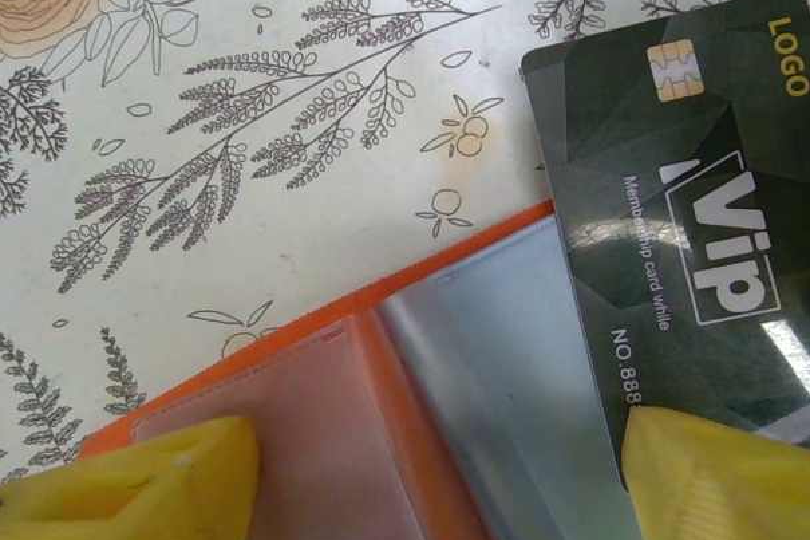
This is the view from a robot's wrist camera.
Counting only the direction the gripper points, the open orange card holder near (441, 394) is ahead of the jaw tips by 6 mm.
